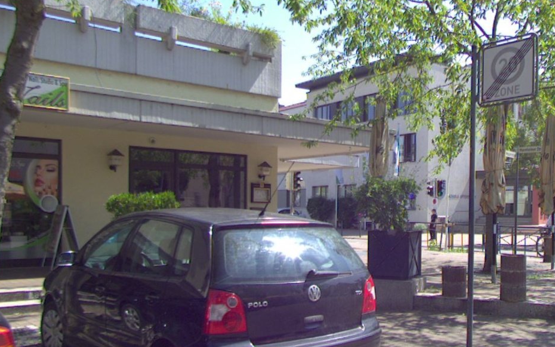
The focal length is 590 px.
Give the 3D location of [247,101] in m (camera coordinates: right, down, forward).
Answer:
(-0.69, -1.65, 14.64)

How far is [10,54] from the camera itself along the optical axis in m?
6.40

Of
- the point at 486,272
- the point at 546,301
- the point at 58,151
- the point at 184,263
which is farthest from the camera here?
the point at 58,151

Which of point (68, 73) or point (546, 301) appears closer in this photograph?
point (546, 301)

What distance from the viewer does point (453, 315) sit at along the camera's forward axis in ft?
25.8

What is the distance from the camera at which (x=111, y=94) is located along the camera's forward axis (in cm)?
1063

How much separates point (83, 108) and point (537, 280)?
8.32m

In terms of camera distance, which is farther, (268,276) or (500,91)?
(500,91)

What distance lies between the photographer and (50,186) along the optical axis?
39.5ft

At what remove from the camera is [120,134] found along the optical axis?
1287cm

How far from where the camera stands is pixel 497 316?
7.53 metres

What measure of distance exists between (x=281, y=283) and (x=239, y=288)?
11.8 inches

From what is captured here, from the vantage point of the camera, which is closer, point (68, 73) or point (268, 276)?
point (268, 276)

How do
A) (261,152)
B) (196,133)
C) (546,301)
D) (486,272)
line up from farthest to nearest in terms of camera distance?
1. (261,152)
2. (196,133)
3. (486,272)
4. (546,301)

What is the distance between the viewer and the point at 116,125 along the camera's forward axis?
1216cm

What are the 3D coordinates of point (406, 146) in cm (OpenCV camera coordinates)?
(914, -185, 4141)

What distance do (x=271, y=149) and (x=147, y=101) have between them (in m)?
4.59

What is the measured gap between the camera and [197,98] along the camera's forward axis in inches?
547

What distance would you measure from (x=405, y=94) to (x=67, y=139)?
6833 mm

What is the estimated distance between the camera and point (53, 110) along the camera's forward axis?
10056 mm

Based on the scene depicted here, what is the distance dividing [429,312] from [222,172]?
31.9ft

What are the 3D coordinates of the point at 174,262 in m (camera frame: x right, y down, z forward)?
(-0.70, 0.59, 4.13)

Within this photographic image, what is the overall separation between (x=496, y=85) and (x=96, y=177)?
8.80 metres
